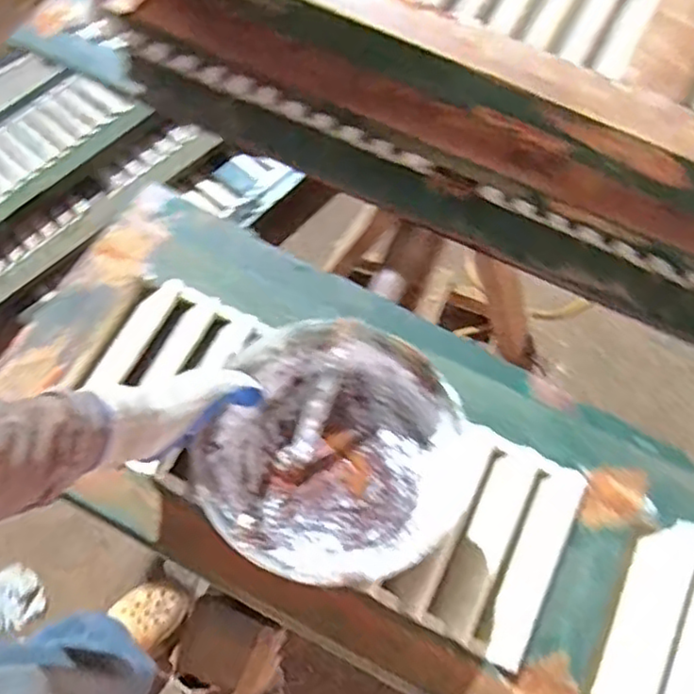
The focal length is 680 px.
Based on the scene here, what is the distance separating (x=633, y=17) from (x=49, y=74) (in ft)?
4.511

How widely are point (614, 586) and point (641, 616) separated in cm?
3.0

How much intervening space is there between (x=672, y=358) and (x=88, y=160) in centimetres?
130.5

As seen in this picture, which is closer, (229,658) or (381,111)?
(229,658)

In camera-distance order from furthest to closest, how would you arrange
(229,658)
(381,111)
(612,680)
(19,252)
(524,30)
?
(19,252), (381,111), (524,30), (229,658), (612,680)

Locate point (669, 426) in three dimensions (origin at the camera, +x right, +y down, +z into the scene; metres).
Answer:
(0.648, 0.160, 1.358)

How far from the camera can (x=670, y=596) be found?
0.568 m

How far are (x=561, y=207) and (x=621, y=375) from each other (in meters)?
0.774

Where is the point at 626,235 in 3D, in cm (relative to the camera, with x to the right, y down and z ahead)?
(30.3, -12.1, 73.3)

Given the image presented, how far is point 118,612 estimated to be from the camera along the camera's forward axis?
1.172 meters

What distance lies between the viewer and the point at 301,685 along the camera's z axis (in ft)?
3.935

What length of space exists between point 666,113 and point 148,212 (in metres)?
0.543

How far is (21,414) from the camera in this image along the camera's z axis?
1.318 feet

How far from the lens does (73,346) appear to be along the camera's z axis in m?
0.652

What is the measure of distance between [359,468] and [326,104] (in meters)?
0.455

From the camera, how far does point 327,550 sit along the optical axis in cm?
55.8

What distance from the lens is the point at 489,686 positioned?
1.783 feet

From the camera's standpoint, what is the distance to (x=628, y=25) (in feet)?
2.288

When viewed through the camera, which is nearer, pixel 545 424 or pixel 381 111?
pixel 545 424

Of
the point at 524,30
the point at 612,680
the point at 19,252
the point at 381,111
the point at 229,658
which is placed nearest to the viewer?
the point at 612,680

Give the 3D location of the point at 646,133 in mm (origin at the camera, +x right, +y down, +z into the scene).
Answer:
(276, -197, 622)

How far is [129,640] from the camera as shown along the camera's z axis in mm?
1053

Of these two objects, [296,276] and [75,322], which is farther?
[296,276]
